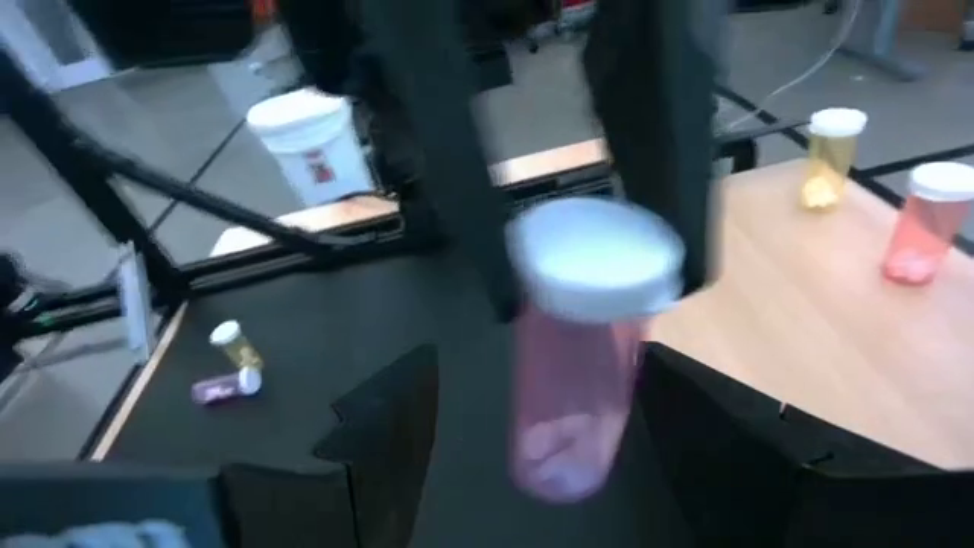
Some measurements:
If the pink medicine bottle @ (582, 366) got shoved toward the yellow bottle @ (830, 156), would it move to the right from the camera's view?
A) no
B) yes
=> B
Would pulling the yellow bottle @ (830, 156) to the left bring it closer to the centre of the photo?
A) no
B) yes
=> B
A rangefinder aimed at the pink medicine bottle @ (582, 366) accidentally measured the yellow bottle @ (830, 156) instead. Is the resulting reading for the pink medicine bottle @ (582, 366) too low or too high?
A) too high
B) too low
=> A
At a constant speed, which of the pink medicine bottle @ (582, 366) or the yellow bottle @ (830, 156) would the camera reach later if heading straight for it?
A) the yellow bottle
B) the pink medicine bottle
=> A
